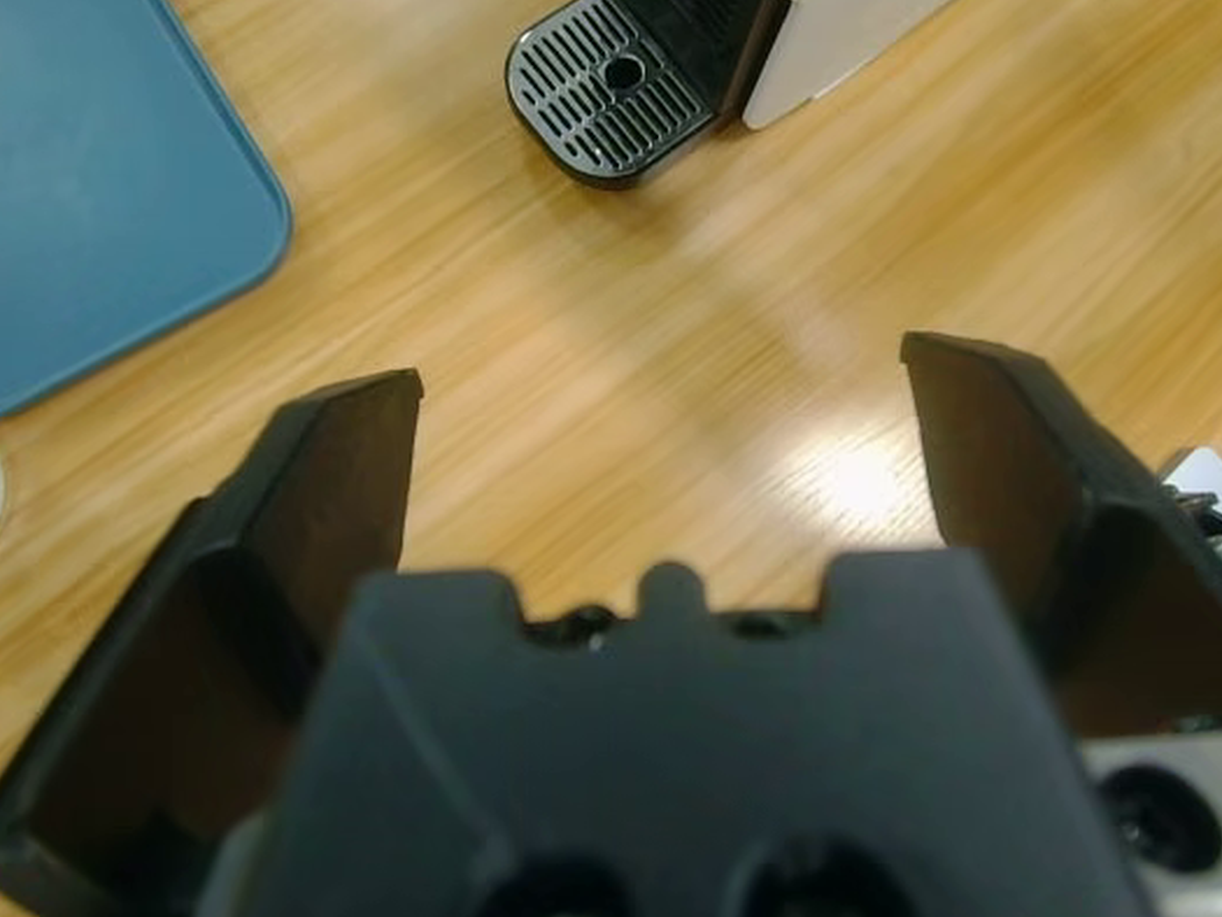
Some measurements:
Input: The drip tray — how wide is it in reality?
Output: 8.4 cm.
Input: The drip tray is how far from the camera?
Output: 32.3 cm.
